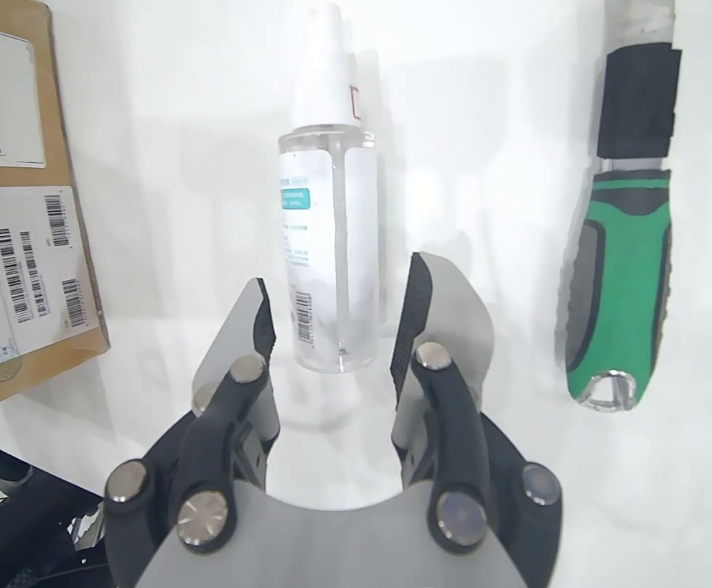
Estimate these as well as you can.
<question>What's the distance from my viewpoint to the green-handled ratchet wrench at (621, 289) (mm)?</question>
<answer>115 mm.</answer>
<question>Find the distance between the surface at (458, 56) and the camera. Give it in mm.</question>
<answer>128 mm.</answer>
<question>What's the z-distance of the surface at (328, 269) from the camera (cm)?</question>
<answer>13.6 cm.</answer>
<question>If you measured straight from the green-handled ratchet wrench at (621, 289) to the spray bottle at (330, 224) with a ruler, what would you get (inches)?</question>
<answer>4.1 in.</answer>
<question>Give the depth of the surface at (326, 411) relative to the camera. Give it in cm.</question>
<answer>20.6 cm.</answer>
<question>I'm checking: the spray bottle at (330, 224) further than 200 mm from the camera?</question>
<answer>No.</answer>
